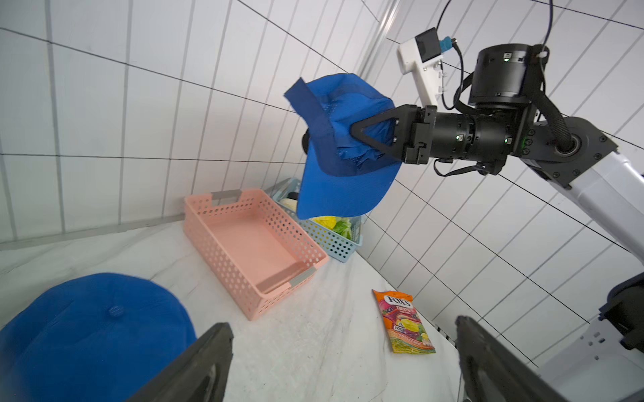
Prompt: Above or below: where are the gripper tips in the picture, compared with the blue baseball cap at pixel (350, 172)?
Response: The gripper tips appear below the blue baseball cap at pixel (350, 172) in the picture.

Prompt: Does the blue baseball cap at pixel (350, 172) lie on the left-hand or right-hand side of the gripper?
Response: From what I can see, right.

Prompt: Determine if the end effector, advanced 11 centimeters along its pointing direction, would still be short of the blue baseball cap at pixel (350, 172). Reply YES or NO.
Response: YES

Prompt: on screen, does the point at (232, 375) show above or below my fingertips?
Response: The point at (232, 375) appears below the fingertips in the shot.

